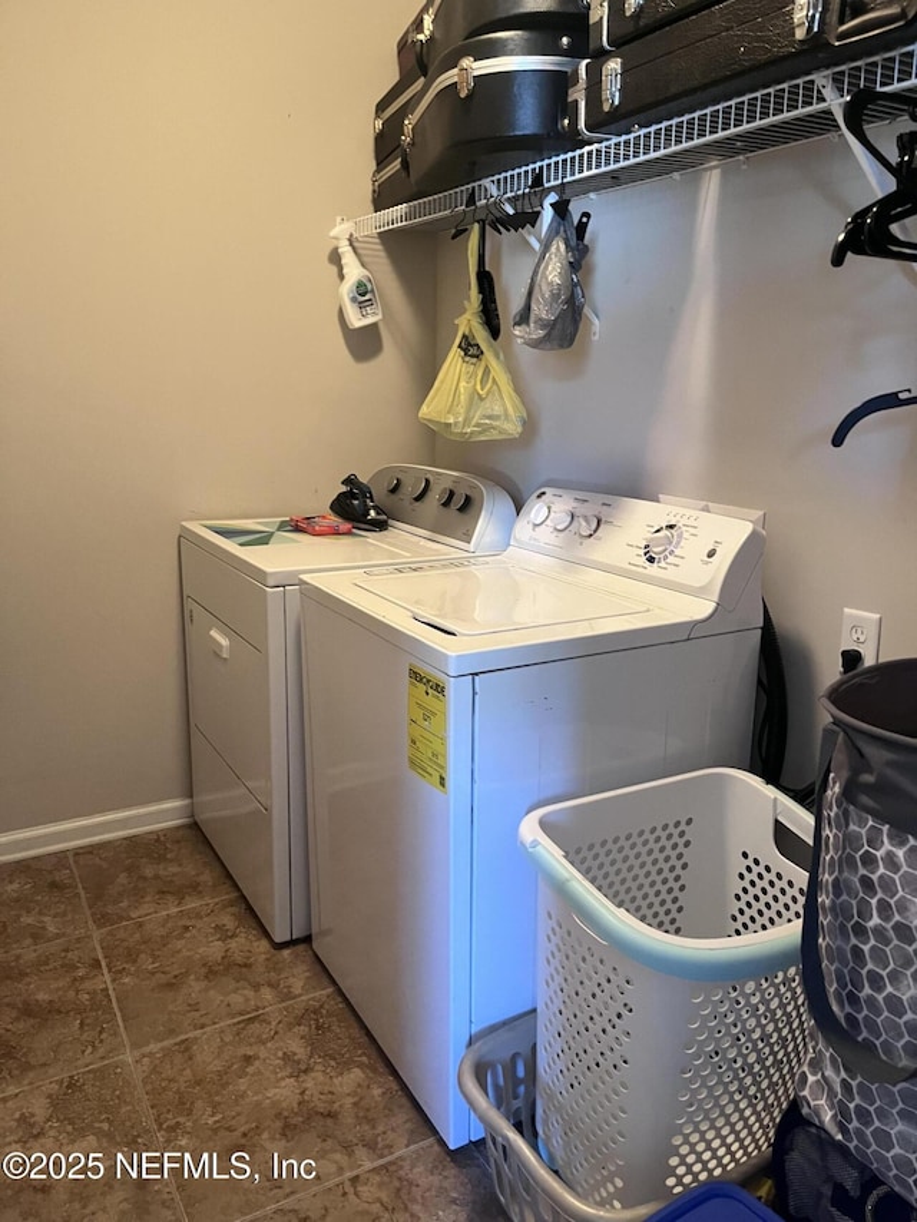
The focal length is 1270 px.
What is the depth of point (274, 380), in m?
3.32
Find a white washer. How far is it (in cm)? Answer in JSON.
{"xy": [500, 747], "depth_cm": 209.9}
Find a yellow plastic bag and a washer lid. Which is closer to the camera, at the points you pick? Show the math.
Yellow plastic bag: pixel (473, 377), depth ≈ 298.9 cm
Washer lid: pixel (495, 598), depth ≈ 240.4 cm
Depths: 240.4 < 298.9
Closer to the camera: washer lid
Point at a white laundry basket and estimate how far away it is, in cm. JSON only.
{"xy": [665, 979], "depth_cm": 184.0}
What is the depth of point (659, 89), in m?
2.06
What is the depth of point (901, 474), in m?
2.19
